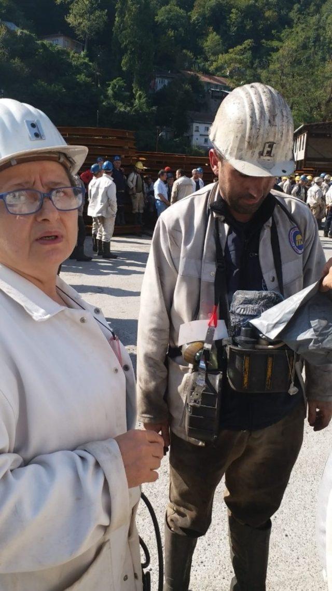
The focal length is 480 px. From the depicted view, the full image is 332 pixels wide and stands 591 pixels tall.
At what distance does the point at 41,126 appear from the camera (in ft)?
4.50

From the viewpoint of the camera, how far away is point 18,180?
4.31 feet

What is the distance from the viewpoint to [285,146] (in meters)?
2.02

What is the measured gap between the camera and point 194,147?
72.4 metres

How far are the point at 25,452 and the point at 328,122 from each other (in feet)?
131

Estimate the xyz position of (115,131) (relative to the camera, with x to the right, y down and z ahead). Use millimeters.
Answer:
(-1538, -4999, 14672)

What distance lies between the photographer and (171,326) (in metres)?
2.21

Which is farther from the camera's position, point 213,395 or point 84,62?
point 84,62

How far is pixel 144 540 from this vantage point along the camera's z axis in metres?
2.70

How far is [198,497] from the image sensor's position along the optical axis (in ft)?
7.13

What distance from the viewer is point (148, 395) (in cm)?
222

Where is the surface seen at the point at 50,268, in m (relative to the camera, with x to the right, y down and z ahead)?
(-0.33, -0.08, 1.37)

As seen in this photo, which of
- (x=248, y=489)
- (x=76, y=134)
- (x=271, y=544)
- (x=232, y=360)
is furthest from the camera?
(x=76, y=134)

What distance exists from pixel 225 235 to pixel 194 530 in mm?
1344

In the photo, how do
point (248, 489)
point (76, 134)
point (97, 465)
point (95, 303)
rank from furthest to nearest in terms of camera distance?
point (76, 134), point (95, 303), point (248, 489), point (97, 465)

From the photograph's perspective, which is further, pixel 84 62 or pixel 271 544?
pixel 84 62

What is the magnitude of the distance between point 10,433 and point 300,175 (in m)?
26.4

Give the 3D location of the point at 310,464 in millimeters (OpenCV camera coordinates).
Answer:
(1031, 1203, 3443)

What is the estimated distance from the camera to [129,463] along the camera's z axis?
1.27 metres

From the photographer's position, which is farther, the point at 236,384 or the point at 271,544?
the point at 271,544

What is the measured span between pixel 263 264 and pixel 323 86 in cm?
7585

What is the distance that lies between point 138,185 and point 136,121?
192 ft

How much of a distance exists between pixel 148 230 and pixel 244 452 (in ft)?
48.0
